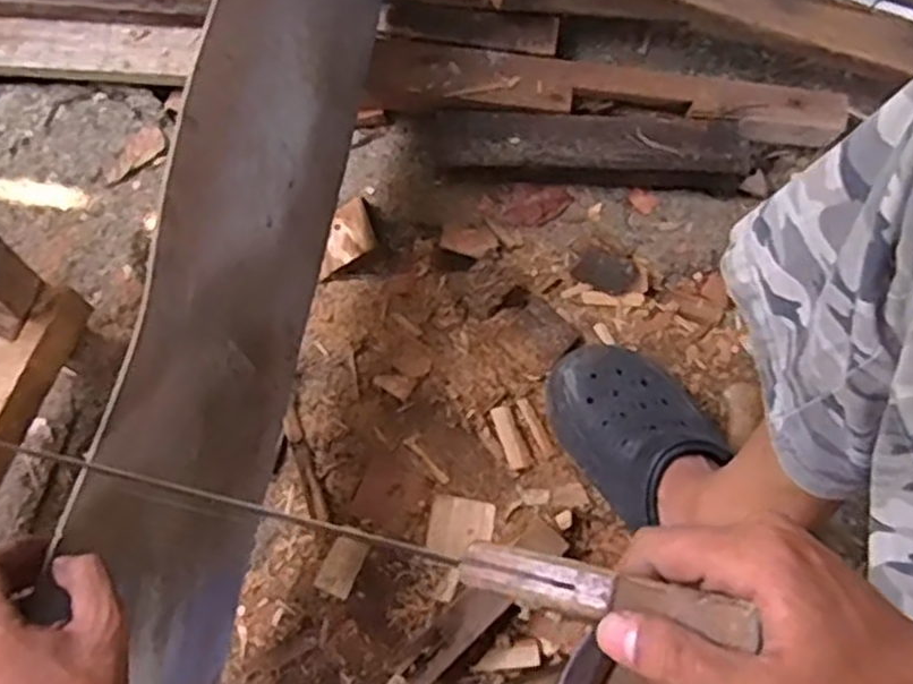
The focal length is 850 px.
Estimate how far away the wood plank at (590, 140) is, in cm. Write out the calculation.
Endpoints: (425, 140), (750, 146)
Real size ≈ 33.0 cm
Size in the image = √((750 − 425)² + (146 − 140)²) = 325 px
Distance from the camera = focal length × real size / size in the image = 850 × 33.0 / 325 = 86.3 cm
